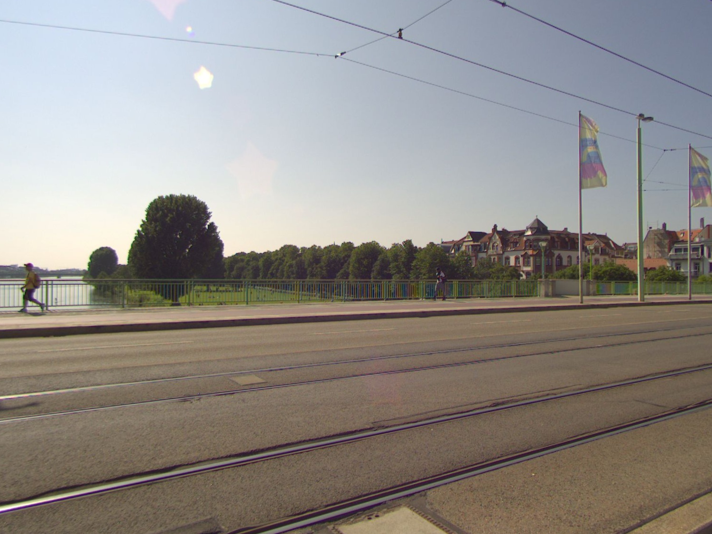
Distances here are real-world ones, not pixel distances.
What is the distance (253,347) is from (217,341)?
1225 millimetres

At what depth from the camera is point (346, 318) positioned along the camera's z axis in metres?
15.6

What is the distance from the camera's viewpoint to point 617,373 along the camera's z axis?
265 inches

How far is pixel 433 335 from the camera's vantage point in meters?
10.2

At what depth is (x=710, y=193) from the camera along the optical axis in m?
31.3

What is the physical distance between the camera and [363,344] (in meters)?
8.79

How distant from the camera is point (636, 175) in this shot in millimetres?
28946

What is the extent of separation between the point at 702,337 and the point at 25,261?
63.6ft

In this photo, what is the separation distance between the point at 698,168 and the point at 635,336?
2781cm

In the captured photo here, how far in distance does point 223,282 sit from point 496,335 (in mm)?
12815

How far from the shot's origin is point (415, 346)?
866cm

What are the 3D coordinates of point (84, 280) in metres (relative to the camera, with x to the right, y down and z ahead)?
(-10.01, 0.46, 16.75)

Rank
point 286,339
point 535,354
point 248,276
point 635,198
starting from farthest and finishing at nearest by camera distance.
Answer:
point 635,198 → point 248,276 → point 286,339 → point 535,354

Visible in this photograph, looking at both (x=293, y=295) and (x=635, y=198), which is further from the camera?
(x=635, y=198)

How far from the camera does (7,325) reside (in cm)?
1134

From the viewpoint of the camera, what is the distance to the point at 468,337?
32.4ft

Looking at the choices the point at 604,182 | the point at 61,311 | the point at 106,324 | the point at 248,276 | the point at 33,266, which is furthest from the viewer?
the point at 604,182

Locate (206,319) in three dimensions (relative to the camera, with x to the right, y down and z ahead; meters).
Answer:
(-4.58, 1.54, 14.03)

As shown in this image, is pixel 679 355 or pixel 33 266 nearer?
pixel 679 355

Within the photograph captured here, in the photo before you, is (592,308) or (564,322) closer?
(564,322)

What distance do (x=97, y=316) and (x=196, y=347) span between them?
6.08m

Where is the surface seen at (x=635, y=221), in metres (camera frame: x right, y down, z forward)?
(16.74, -2.62, 28.89)

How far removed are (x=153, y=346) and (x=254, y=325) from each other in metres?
4.47
